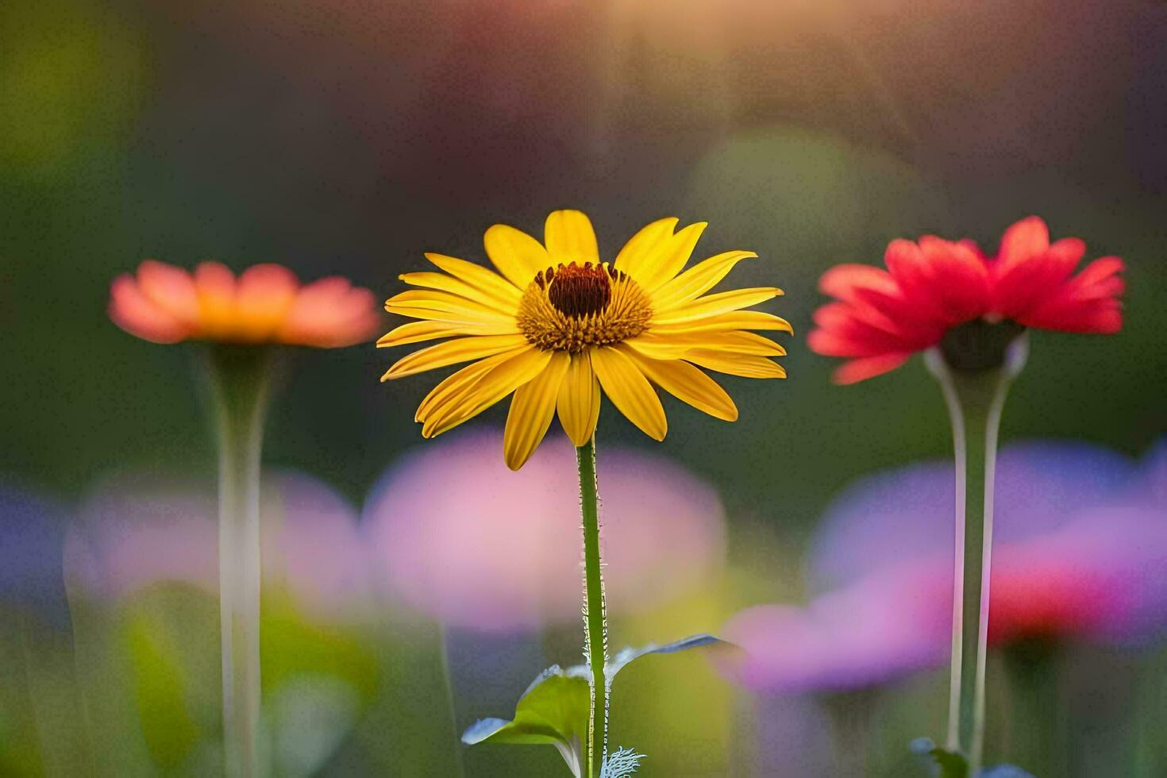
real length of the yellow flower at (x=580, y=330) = 76 mm
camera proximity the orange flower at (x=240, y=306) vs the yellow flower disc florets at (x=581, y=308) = the yellow flower disc florets
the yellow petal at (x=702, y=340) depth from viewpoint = 295 mm
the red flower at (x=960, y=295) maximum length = 60 mm
